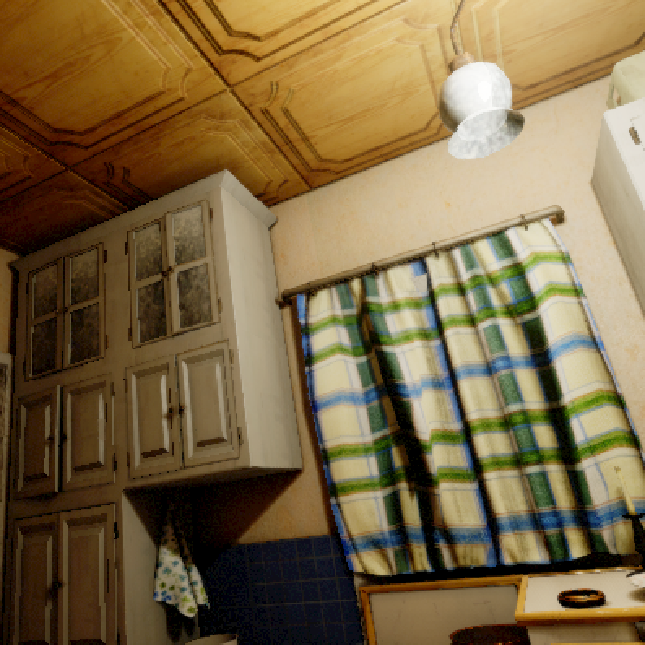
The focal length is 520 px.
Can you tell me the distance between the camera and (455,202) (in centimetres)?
243

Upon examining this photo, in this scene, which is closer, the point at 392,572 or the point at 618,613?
the point at 618,613

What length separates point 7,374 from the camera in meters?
2.49

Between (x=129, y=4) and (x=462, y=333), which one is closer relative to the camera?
(x=129, y=4)

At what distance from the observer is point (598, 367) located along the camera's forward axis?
198 centimetres

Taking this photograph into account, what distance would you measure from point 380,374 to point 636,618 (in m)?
1.17

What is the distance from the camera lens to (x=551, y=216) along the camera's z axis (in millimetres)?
2264

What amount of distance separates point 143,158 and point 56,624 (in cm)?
200

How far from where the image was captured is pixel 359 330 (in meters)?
2.41

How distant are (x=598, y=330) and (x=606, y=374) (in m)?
0.20

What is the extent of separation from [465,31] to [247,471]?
186cm

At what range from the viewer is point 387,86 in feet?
7.01

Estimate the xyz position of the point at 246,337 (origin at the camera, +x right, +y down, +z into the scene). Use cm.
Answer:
(-33, 6, 215)

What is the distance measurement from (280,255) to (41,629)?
197 cm

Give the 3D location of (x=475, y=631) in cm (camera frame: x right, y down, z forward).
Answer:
(52, 108, 189)

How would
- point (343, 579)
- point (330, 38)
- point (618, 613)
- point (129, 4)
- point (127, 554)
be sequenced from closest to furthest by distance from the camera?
1. point (618, 613)
2. point (129, 4)
3. point (330, 38)
4. point (127, 554)
5. point (343, 579)

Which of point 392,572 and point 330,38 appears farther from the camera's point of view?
point 392,572

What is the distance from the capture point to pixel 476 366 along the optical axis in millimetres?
2166

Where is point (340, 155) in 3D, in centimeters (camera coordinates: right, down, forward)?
(7, -80, 250)

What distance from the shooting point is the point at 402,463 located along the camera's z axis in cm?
219

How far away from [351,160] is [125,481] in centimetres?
180

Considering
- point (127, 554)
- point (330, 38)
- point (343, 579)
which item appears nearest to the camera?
point (330, 38)

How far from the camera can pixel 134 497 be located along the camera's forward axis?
2.14 meters
